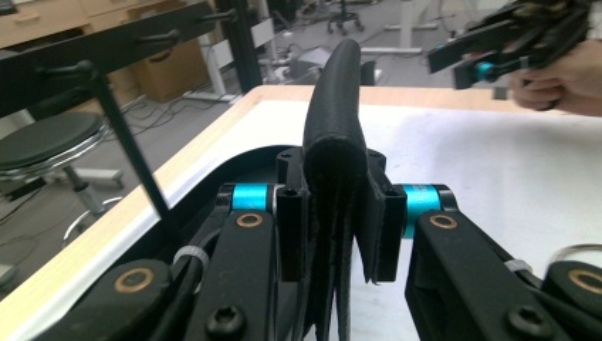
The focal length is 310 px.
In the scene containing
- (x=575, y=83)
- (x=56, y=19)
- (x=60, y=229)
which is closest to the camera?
(x=575, y=83)

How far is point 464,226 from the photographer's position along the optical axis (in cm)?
6.6

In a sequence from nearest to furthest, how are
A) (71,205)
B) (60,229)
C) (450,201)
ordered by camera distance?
(450,201)
(60,229)
(71,205)

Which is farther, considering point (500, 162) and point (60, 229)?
point (60, 229)

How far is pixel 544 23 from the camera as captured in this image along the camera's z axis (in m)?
0.278

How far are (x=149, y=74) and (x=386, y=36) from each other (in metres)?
2.119

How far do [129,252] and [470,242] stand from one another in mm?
273

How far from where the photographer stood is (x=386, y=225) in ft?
0.245

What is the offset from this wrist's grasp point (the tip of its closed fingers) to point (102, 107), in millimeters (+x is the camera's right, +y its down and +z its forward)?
(-147, -50, 99)

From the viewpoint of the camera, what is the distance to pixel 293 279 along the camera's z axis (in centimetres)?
8.8

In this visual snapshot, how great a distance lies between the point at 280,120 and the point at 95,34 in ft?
1.014

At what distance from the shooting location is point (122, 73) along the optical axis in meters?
2.237

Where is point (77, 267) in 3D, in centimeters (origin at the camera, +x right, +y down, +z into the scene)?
(-23.0, 10.2, 31.6)

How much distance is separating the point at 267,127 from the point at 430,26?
3086mm

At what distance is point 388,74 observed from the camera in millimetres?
2177

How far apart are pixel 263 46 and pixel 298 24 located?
1296 millimetres

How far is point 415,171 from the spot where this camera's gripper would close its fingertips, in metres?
0.258

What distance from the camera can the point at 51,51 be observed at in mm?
176

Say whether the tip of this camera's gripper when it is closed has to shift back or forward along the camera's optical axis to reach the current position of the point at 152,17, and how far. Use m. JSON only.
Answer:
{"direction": "forward", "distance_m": 0.118}

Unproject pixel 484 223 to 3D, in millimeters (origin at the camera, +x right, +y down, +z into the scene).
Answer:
(164, 48, 270)

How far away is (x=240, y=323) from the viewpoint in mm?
43

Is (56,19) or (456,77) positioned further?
(56,19)

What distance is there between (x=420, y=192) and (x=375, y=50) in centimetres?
275.9

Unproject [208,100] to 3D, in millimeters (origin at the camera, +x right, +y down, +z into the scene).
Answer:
(-648, -489, 2175)

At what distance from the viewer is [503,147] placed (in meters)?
0.354

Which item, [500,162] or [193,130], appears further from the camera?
[193,130]

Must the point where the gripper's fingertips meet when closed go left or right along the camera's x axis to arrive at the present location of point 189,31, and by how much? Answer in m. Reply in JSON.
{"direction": "left", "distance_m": 0.105}
